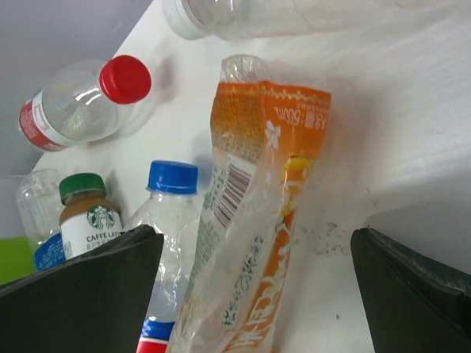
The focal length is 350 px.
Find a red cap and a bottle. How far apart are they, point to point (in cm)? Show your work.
Red cap: at (123, 75), depth ≈ 23.0 cm
Bottle: at (78, 109), depth ≈ 27.1 cm
Difference across the image ≈ 5.4 cm
Depth difference = 27.1 − 23.0 = 4.1 cm
Total distance = √(difference across the image² + depth difference²) = √(5.4² + 4.1²) = 6.8 cm
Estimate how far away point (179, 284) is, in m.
0.208
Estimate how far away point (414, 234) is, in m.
0.136
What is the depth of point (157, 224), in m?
0.216
